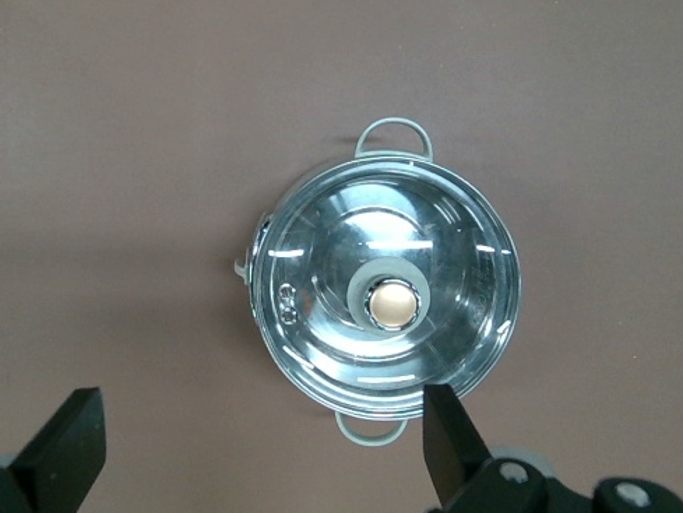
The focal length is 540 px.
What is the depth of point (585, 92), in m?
0.61
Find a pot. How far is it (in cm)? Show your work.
Location: (377, 271)
Opposite edges: (300, 180), (467, 390)
Span in pixels = sqrt((467 - 300)^2 + (390 - 180)^2) = 268 px
Real span ≈ 24.5 cm
Depth = focal length * real span / span in pixels = 540 * 24.5 / 268 = 49.4 cm
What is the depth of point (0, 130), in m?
0.62
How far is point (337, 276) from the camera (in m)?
0.58
